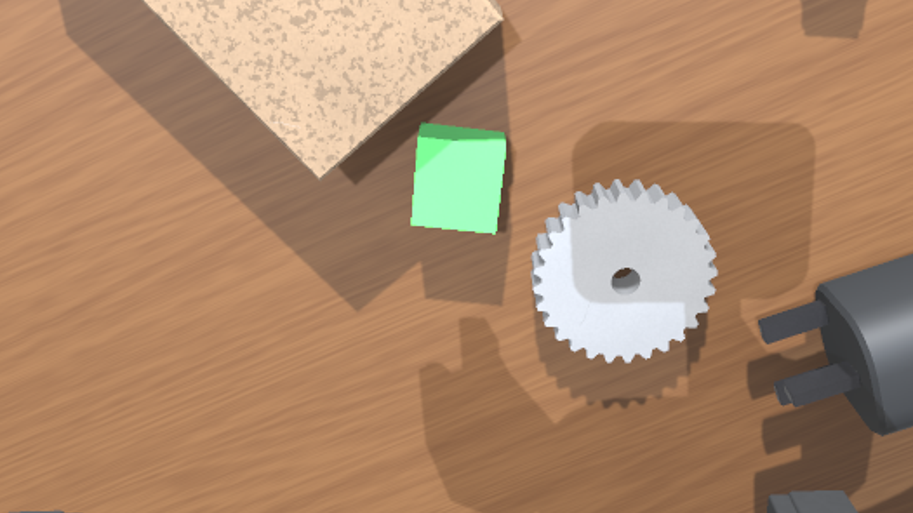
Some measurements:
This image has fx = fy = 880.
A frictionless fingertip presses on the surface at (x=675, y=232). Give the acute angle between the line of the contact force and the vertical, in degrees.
approximately 0°
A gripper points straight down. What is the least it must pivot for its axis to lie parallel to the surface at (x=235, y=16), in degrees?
approximately 90°
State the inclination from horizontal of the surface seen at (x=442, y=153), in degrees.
approximately 0°
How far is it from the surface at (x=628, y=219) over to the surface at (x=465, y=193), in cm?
approximately 4 centimetres
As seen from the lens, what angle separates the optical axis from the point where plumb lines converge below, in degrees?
approximately 22°
